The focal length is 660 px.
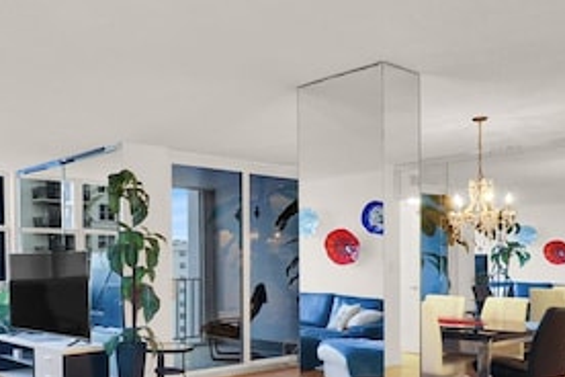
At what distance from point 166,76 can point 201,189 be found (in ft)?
9.62

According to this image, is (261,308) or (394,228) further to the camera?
(261,308)

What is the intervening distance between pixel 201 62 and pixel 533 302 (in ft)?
14.0

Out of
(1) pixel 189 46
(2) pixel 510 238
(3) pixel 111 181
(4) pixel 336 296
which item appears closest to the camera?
(1) pixel 189 46

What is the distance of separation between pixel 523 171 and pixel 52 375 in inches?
188

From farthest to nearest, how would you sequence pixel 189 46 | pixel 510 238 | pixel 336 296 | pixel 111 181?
pixel 510 238
pixel 111 181
pixel 336 296
pixel 189 46

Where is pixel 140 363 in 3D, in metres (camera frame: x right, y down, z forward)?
(-1.22, 1.51, 5.46)

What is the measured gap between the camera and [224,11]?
3.11 m

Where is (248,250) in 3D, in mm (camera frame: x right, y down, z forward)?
(-371, 656, 6894)

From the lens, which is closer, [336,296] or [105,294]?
[336,296]

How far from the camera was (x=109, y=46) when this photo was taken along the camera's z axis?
3.46 m

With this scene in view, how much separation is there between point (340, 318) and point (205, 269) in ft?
9.14

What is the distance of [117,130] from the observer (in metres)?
5.47

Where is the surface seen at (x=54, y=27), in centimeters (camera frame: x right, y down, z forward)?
(-111, -78, 314)

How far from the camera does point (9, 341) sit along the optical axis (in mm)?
5947

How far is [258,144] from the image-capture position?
248 inches

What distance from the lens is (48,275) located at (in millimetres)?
5727

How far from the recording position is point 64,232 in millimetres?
7466

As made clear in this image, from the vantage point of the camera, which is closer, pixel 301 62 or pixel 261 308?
pixel 301 62

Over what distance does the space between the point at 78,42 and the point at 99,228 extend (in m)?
4.41

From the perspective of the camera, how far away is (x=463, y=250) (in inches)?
262

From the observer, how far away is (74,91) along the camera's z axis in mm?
4254

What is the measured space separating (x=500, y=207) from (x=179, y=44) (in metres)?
4.27
